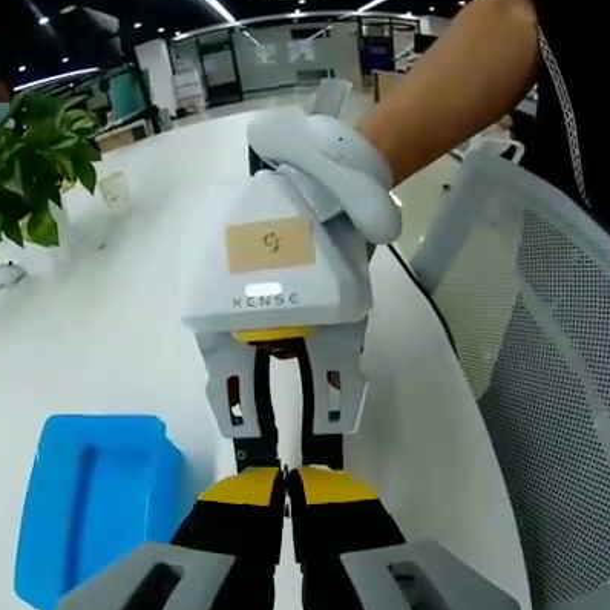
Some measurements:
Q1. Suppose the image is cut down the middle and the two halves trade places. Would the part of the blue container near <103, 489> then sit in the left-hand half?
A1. no

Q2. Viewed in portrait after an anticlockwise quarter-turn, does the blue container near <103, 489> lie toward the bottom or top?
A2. bottom

